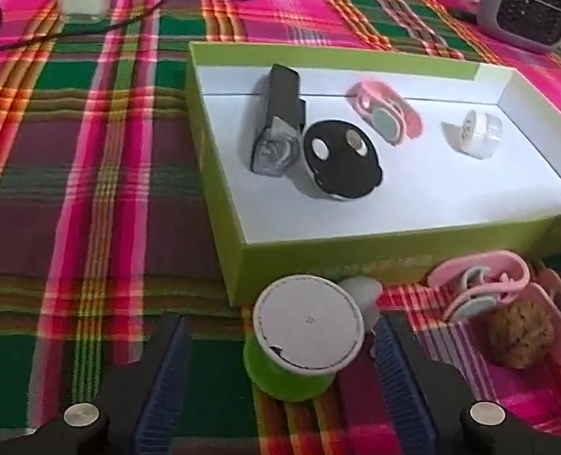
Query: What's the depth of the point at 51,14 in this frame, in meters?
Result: about 0.32 m
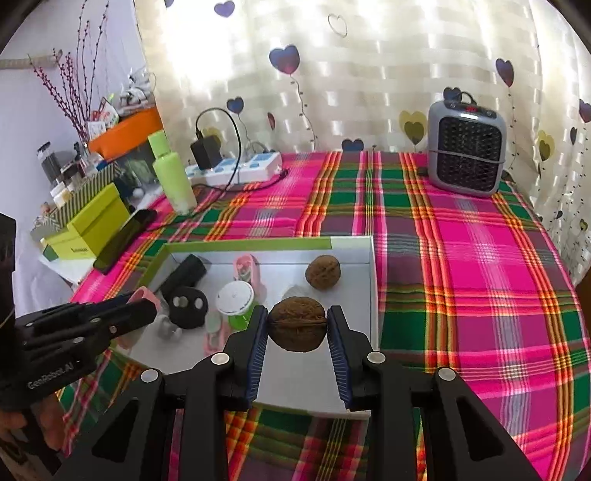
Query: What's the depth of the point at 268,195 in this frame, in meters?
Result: about 0.37 m
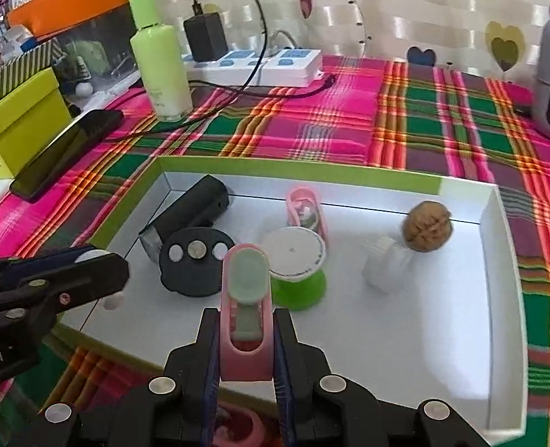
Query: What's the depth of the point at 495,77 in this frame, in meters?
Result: about 0.40 m
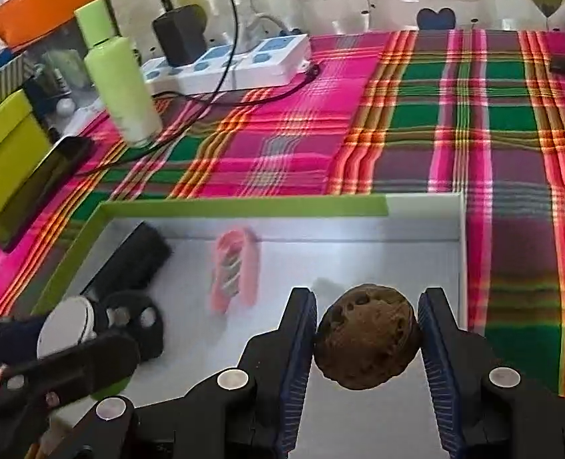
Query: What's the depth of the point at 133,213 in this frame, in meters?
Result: about 0.27 m
